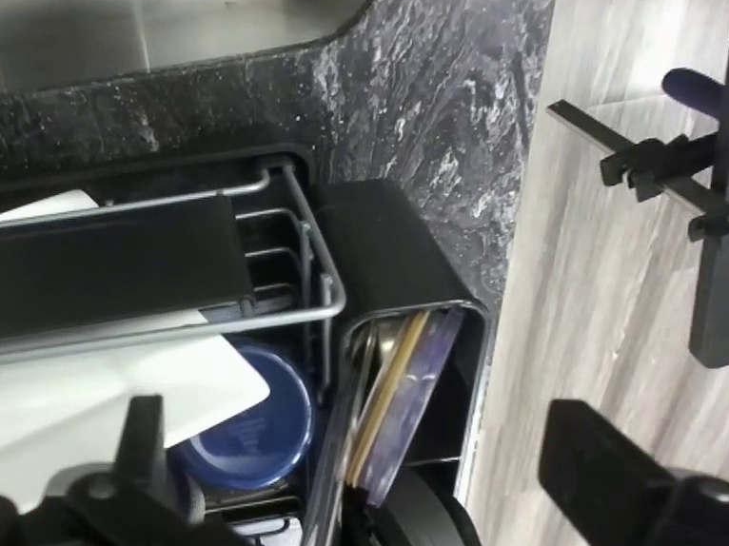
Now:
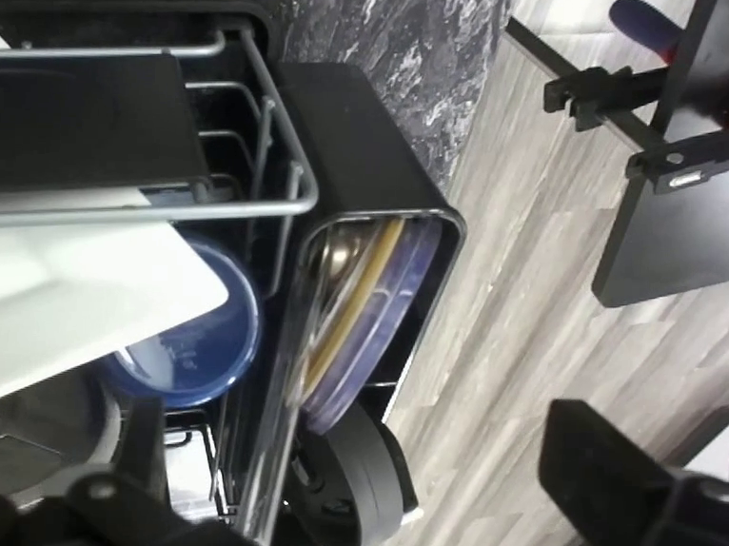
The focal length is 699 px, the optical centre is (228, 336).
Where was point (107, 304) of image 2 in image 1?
[172, 406]
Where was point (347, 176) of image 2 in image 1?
[379, 278]
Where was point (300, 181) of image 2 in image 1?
[331, 289]
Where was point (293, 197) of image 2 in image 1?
[328, 303]
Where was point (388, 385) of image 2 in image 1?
[452, 460]
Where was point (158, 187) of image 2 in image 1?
[213, 307]
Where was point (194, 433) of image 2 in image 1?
[292, 520]
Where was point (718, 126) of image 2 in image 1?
out of view
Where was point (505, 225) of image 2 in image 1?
[621, 290]
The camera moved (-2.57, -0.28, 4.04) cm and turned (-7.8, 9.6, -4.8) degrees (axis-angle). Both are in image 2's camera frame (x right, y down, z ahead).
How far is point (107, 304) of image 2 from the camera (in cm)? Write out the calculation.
Same point in image 1: (172, 406)
Lens distortion: small
Without the rotation = (172, 406) rotated by (7.8, -9.6, 4.8) degrees = (50, 301)
Disparity in x = 50 − 107 = -57 px
Pixels from centre = 50 − 228 = -178 px
Depth = (focal length × move right − pixels from centre × move ahead) / disparity = (699 × (-2.57) − (-178) × 4.04) / (-57) = (-1796.43 − (-719.12)) / (-57) = -1077.31 / (-57) = 18.9 cm
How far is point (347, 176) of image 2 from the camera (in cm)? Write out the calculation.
Same point in image 1: (379, 278)
Lens distortion: small
Without the rotation = (379, 278) rotated by (7.8, -9.6, 4.8) degrees = (270, 191)
Disparity in x = 270 − 347 = -77 px
Pixels from centre = 270 − 228 = 42 px
Depth = (focal length × move right − pixels from centre × move ahead) / disparity = (699 × (-2.57) − 42 × 4.04) / (-77) = (-1796.43 − 169.68) / (-77) = -1966.11 / (-77) = 25.5 cm
